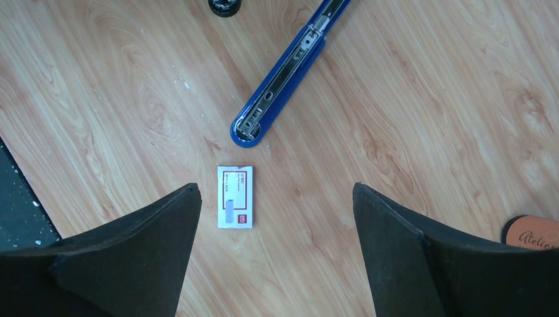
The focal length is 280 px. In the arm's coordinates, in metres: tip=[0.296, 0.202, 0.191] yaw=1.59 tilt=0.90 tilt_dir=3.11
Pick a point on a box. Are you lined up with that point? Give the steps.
Box: pixel (233, 175)
Going straight down, the gripper lands at: (264, 175)
Error right in the image ≈ -0.034 m
Error up in the image ≈ 0.001 m
Image right, in the arm's axes = (cos(yaw), sin(yaw)) = (cos(1.59), sin(1.59)) = (-0.019, 1.000)
Image up, in the arm's axes = (-sin(yaw), cos(yaw)) = (-1.000, -0.019)
Move = error right * image right + error up * image up = -0.034 * (-0.019, 1.000) + 0.001 * (-1.000, -0.019) = (0.000, -0.034) m
Target = tip + move = (0.296, 0.202) + (0.000, -0.034) = (0.296, 0.168) m
Distance to move = sqrt(0.000^2 + (-0.034)^2) = 0.034 m
Lined up (within 0.02 m)? 0.034 >= 0.02, so no
